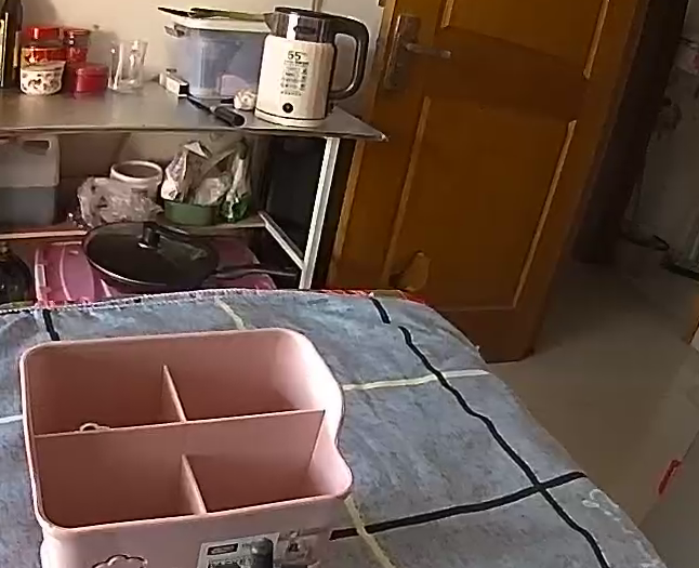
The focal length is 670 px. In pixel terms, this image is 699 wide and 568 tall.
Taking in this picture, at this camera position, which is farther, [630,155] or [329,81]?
[630,155]

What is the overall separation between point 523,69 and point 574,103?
22.4cm

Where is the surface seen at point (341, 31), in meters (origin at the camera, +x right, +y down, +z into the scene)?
(-0.005, -0.516, 1.290)

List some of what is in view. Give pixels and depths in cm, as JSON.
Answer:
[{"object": "pink organizer", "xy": [182, 458], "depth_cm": 30.4}]

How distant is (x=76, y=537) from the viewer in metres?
0.243

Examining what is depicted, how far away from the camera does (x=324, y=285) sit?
66.32 inches

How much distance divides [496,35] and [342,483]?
147.5 centimetres

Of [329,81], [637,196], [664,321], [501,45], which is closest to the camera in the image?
[329,81]

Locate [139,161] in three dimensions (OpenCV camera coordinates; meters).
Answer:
(-0.521, -0.324, 1.619)

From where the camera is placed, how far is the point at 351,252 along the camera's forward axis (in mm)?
1675

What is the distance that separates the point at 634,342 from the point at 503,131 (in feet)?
4.563

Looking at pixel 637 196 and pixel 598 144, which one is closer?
pixel 598 144

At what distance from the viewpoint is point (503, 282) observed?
1.980 m

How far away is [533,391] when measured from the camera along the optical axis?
2075 mm

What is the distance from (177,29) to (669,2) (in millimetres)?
2546

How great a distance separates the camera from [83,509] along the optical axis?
283 mm

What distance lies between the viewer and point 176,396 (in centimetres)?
31.7

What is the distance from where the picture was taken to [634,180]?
128.84 inches
